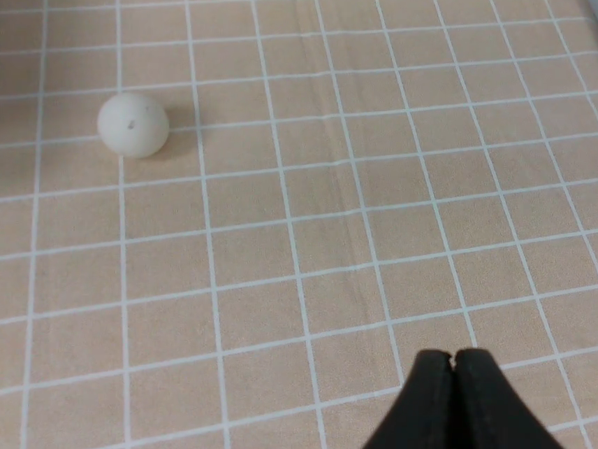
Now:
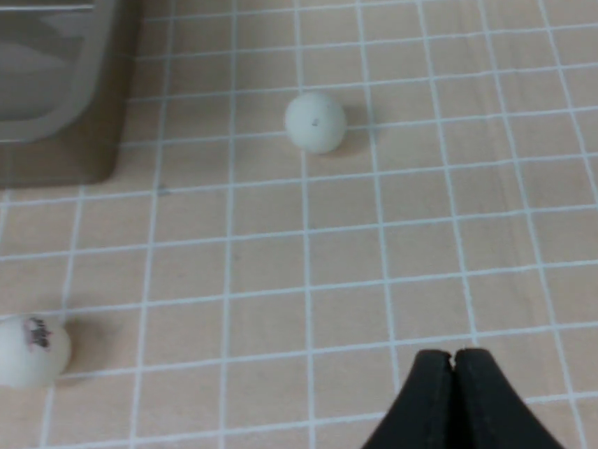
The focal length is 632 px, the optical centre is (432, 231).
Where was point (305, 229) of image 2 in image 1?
[122, 238]
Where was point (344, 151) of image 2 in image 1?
[168, 154]
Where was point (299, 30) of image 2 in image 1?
[118, 28]
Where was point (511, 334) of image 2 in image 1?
[345, 333]
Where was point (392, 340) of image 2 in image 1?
[219, 351]
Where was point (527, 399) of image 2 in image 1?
[361, 398]
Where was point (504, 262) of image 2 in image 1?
[339, 262]
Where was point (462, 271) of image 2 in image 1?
[296, 273]
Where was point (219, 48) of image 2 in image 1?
[26, 47]
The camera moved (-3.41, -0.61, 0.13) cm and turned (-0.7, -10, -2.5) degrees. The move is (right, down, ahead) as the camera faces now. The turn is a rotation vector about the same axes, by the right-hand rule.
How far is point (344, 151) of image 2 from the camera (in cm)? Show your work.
Match in image 1: (168, 154)
Lens distortion: small
With the camera's turn undone = (168, 154) rotated by (0.7, 10, 2.5) degrees = (293, 142)
Shift in x = 293 - 344 = -51 px
Pixels from centre = 293 - 432 = -139 px
Depth = (focal length * move right - pixels from centre * move ahead) / shift = (632 * (-3.41) - (-139) * 0.13) / (-51) = (-2155.12 - (-18.07)) / (-51) = -2137.05 / (-51) = 41.9 cm
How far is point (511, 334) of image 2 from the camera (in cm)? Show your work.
Match in image 1: (345, 333)
Lens distortion: small
With the camera's turn undone = (345, 333) rotated by (0.7, 10, 2.5) degrees = (452, 323)
Shift in x = 452 - 511 = -59 px
Pixels from centre = 452 - 432 = 20 px
Depth = (focal length * move right - pixels from centre * move ahead) / shift = (632 * (-3.41) - 20 * 0.13) / (-59) = (-2155.12 - 2.6) / (-59) = -2157.72 / (-59) = 36.6 cm
